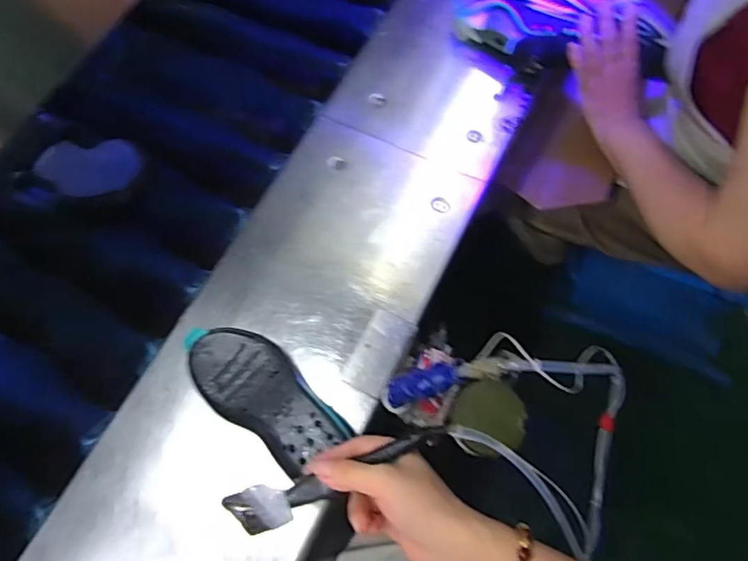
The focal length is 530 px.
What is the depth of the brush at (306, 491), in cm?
39.4
